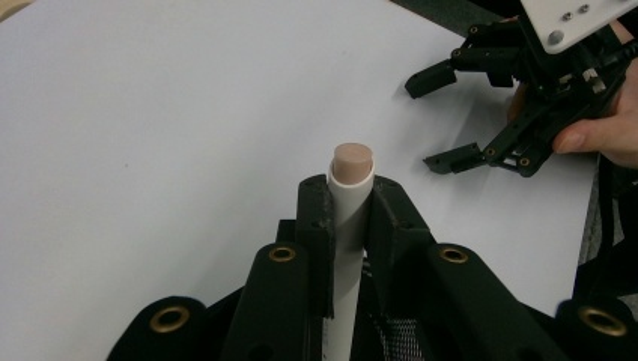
> Depth reading at pixel 188,215 in cm?
23.2 centimetres
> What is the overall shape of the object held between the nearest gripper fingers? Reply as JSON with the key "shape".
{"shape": "cylinder"}
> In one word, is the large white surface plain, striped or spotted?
Plain
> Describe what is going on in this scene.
A black gripper in the foreground is holding a slim white stick-like object with a beige end between its two fingers, above a plain white surface. At the upper right, a person's hand is next to a second black gripper with its fingers open. Bits of a darker floor show past the edges of the white surface.
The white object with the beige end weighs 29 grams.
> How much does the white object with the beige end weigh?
29 grams
> depth check: pixel 384,113 vs the tube located at 346,226, which is farther
pixel 384,113
